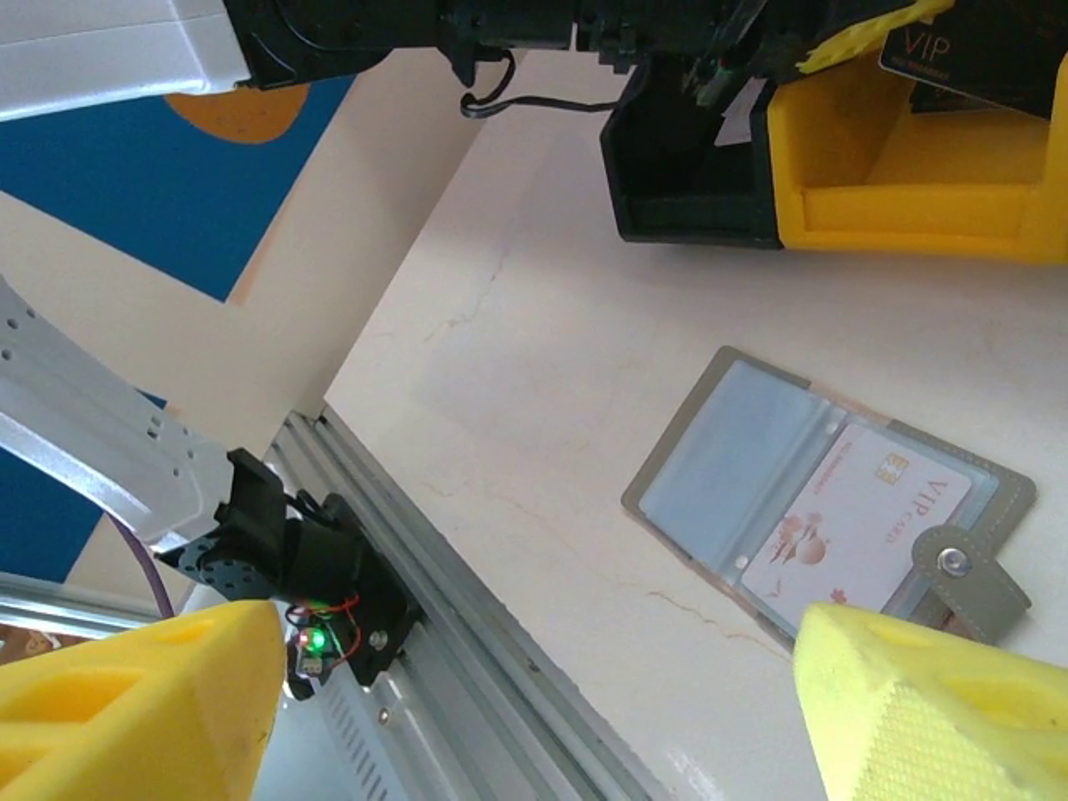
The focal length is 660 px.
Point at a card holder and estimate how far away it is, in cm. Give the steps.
Pixel: (728, 483)
Opposite edges: (654, 449), (1024, 611)
Size in the image = √((1024 - 654)² + (611 - 449)²) = 404 px
True size ≈ 17.9 cm
Depth = focal length × true size / size in the image = 660 × 17.9 / 404 = 29.2 cm
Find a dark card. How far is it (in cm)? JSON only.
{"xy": [995, 50], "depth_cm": 28.7}
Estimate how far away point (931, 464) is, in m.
0.256
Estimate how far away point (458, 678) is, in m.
0.403
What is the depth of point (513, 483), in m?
0.444
